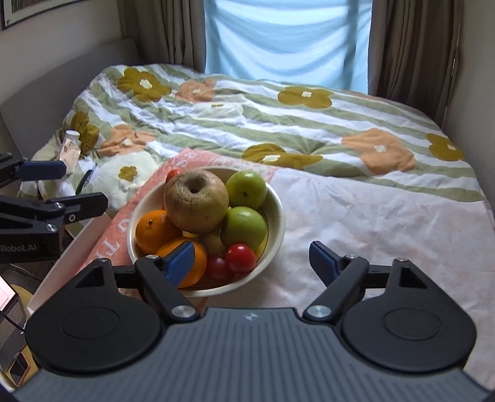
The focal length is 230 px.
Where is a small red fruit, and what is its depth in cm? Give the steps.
Location: (239, 257)
Endpoints: (228, 249), (253, 269)
Size in pixels = sqrt((253 - 228)**2 + (269 - 249)**2) = 32 px
Real size ~ 3.2 cm
Distance = focal length * real size / size in pixels = 230 * 3.2 / 32 = 23.0 cm
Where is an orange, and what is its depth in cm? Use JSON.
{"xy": [201, 267], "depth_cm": 21.2}
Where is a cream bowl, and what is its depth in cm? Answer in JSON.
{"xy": [272, 208], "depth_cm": 28.6}
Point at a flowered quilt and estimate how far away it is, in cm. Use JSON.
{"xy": [157, 109], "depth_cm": 99.9}
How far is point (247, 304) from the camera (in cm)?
22.6
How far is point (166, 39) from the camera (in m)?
1.234
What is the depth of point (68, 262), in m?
0.229
